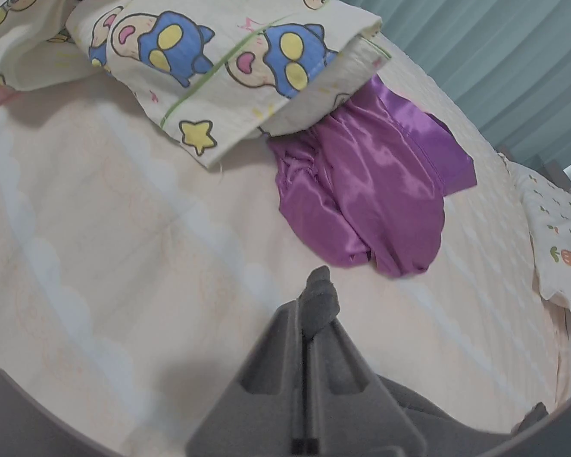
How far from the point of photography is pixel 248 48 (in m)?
0.084

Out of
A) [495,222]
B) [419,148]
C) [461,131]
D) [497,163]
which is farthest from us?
[497,163]

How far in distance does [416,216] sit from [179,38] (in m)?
0.163

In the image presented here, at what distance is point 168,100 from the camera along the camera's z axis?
0.103 metres

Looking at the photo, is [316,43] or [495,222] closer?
[316,43]

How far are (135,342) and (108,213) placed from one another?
6.3 cm

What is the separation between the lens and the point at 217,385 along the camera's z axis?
0.304 ft

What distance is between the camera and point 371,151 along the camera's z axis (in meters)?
0.128

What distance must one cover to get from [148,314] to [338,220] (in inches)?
4.27

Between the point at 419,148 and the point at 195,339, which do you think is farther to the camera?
the point at 419,148

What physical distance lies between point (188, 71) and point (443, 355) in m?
0.265

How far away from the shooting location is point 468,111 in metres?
0.891

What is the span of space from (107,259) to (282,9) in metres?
0.160

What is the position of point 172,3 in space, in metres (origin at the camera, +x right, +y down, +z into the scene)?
(-0.061, -0.109, 0.071)

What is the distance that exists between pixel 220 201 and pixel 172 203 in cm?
2.7

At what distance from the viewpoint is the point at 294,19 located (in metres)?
0.084

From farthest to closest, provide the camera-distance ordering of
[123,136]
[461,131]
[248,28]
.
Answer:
[461,131], [123,136], [248,28]

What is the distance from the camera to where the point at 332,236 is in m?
0.129

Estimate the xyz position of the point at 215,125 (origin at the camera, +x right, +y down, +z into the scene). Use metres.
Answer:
(-0.039, -0.055, 0.111)

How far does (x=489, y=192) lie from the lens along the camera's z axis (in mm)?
366

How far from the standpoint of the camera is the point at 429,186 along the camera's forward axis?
123 mm

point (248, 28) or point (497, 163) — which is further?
point (497, 163)

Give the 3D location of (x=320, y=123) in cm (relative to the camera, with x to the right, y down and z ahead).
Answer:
(2.3, -7.0, 13.8)
